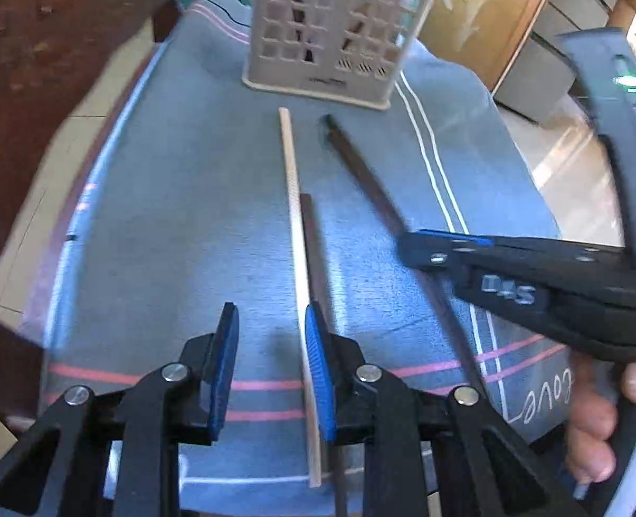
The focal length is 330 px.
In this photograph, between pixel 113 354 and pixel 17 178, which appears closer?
pixel 17 178

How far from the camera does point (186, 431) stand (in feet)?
0.21

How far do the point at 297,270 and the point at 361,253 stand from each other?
0.04m

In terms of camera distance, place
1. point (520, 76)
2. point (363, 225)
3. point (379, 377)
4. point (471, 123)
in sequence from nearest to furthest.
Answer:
point (379, 377) → point (363, 225) → point (471, 123) → point (520, 76)

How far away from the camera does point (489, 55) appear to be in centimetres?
82.4

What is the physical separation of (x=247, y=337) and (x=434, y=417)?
97 mm

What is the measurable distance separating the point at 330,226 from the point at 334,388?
12.1 cm

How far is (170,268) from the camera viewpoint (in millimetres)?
149

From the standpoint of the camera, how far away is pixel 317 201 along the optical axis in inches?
7.70

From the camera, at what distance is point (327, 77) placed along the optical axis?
24.5 centimetres

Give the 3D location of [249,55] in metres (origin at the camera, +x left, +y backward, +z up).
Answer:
(0.052, -0.224, 0.166)

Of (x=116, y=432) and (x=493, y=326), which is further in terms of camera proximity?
(x=493, y=326)

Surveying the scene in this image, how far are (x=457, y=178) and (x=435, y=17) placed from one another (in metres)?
1.37

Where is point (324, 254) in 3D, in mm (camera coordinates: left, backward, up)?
(-4, -179, 2)

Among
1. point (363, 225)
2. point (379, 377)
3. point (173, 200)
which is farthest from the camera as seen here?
point (363, 225)

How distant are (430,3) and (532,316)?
8.88 inches

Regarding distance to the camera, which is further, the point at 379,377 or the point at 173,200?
the point at 173,200

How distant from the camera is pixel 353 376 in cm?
8.3

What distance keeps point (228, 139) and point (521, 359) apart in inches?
9.79

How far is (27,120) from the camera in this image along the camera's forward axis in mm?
77

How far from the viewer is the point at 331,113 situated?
0.24 metres

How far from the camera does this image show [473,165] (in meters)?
0.26

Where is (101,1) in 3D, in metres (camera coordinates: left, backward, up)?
(0.117, -0.108, 0.145)
